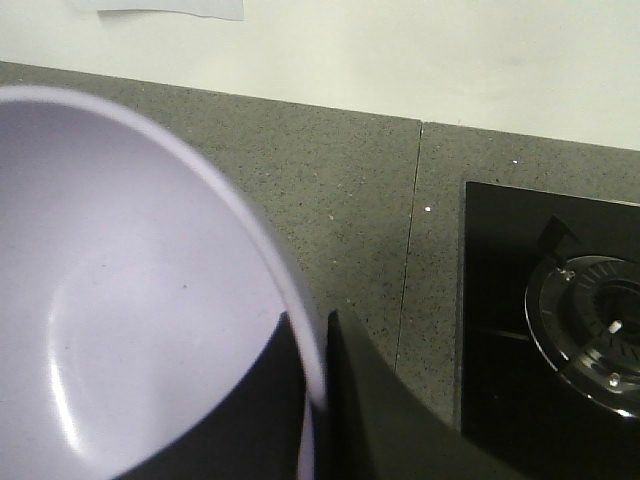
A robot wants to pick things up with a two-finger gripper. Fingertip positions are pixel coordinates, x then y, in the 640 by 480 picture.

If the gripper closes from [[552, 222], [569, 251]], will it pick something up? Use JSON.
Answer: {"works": true}

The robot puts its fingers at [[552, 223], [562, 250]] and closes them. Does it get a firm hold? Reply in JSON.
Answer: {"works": true}

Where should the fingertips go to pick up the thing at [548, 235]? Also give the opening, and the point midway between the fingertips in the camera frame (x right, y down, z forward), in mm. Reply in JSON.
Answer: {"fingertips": [[526, 230], [584, 242]], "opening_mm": 58, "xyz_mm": [244, 13, 524]}

